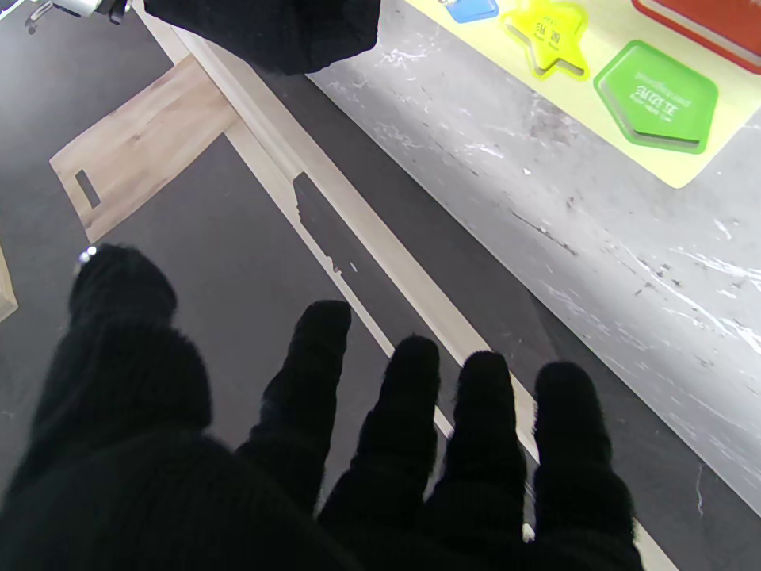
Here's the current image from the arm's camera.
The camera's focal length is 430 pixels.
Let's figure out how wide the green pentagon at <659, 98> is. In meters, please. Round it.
about 0.05 m
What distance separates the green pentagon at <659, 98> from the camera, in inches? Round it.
about 6 in
